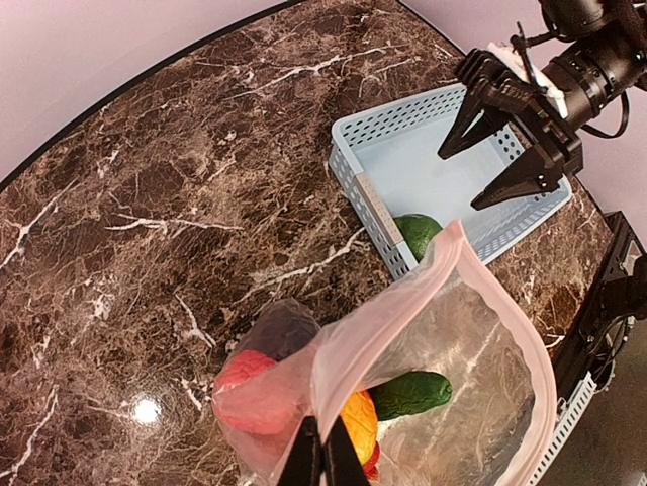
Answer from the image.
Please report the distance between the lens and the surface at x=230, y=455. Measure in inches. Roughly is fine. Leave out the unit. 13
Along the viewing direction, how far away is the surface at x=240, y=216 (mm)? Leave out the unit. 395
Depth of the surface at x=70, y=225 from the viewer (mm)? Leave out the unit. 357
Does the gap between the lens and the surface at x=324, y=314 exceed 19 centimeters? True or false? True
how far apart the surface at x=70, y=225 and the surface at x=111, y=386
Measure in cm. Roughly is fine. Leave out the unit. 20
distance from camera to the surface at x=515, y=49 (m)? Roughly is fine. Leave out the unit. 0.16
